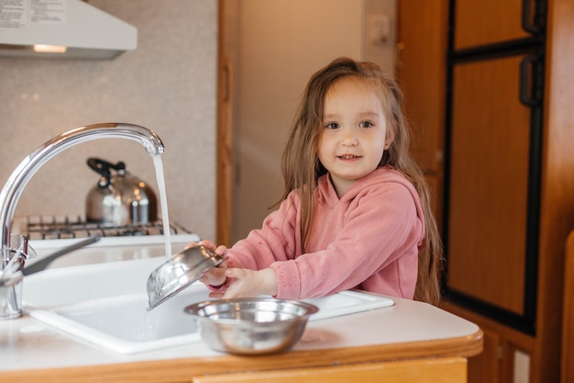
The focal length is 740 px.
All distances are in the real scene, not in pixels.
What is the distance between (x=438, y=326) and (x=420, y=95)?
2559mm

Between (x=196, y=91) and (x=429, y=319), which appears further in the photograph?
(x=196, y=91)

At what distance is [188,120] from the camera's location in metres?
2.50

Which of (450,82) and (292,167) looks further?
(450,82)

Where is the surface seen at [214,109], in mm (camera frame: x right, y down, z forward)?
(-246, -276, 2516)

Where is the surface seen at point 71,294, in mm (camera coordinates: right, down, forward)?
(-404, 193, 1398)

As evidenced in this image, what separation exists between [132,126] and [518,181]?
1.93m

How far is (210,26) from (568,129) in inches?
49.9

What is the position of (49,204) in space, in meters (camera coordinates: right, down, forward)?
(-0.77, 0.04, 2.41)

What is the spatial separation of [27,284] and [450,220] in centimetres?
218

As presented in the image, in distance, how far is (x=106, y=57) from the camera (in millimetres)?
2340

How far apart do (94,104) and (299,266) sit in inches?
57.9

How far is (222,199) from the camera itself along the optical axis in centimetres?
254

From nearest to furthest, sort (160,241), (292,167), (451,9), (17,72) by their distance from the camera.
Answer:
(292,167) < (160,241) < (17,72) < (451,9)

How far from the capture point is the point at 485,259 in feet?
9.59

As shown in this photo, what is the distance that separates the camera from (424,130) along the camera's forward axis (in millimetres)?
3381

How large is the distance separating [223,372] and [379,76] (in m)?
0.79

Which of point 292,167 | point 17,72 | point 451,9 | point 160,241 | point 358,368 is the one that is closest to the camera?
point 358,368

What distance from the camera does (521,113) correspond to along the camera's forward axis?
2689 mm

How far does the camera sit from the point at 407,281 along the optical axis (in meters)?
1.34

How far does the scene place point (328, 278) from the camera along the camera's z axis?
1.17 m

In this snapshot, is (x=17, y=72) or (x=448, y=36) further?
(x=448, y=36)

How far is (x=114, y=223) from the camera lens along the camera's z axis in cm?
212
